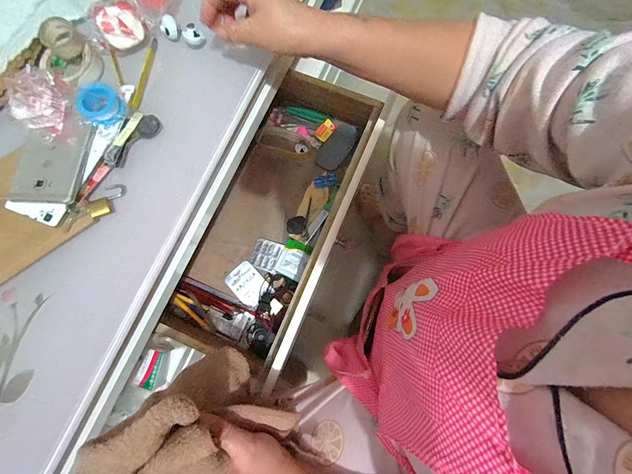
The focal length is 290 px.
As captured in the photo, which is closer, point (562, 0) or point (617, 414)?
point (617, 414)

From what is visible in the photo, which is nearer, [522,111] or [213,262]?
[522,111]

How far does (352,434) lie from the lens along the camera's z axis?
0.361 meters

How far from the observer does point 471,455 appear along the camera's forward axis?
0.176 m

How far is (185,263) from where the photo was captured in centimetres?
51.6

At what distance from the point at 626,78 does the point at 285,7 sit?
28.0 cm

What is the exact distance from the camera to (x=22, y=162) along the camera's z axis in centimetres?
32.8

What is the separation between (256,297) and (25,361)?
0.285m

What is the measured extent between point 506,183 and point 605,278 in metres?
0.284

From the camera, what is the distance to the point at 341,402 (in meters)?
0.390

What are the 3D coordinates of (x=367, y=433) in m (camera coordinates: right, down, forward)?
(0.065, 0.250, 0.366)

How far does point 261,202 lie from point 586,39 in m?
0.456

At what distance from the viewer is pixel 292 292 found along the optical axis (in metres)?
0.509

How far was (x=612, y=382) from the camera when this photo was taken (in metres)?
0.143

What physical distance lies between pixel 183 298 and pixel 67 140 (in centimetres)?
27.9

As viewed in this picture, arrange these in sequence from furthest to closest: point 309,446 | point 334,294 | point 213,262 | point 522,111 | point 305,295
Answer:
1. point 334,294
2. point 213,262
3. point 305,295
4. point 309,446
5. point 522,111

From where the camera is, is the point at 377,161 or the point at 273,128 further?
the point at 377,161

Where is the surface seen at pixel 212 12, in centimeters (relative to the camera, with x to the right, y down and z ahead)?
(-11.0, -23.7, 30.3)

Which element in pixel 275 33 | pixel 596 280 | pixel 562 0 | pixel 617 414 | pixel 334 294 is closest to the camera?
pixel 617 414

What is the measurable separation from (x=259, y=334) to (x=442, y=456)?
1.043ft

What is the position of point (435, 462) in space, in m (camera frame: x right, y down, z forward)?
(0.082, 0.155, 0.197)

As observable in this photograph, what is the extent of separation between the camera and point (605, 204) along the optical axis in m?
0.189

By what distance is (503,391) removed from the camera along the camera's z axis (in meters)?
0.178
